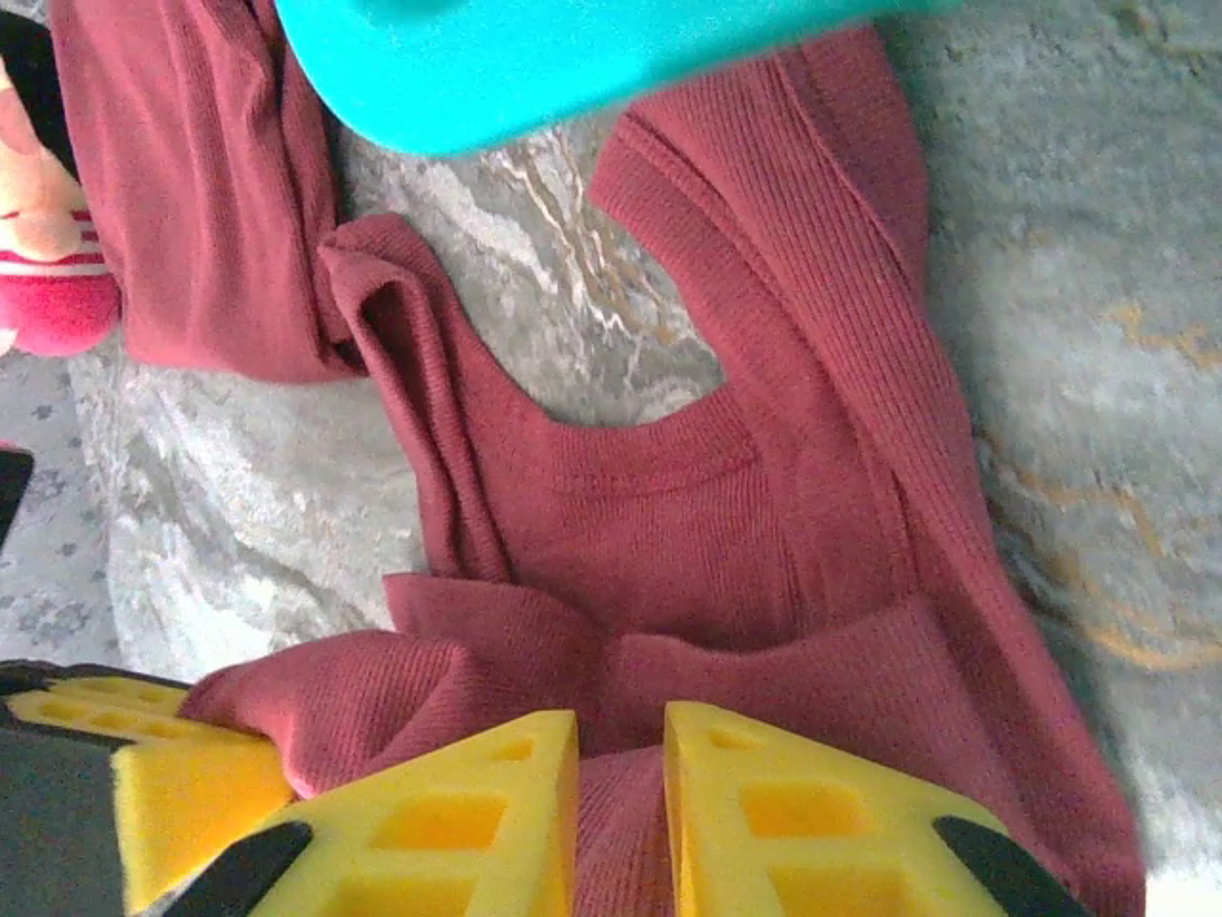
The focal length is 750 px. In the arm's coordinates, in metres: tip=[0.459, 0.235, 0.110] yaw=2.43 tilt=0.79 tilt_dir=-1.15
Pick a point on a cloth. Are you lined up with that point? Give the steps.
Cloth: at (770, 553)
Going straight down, the gripper lands at: (884, 589)
Error right in the image ≈ -0.029 m
Error up in the image ≈ 0.001 m
Image right, in the arm's axes = (cos(yaw), sin(yaw)) = (cos(2.43), sin(2.43)) = (-0.757, 0.653)
Image up, in the arm's axes = (-sin(yaw), cos(yaw)) = (-0.653, -0.757)
Move = error right × image right + error up × image up = -0.029 × (-0.757, 0.653) + 0.001 × (-0.653, -0.757) = (0.021, -0.020) m
Target = tip + move = (0.459, 0.235) + (0.021, -0.020) = (0.480, 0.215) m
Distance to move = √(0.021² + (-0.020)²) = 0.029 m
Lined up (within 0.02 m)? 0.029 ≥ 0.02, so no
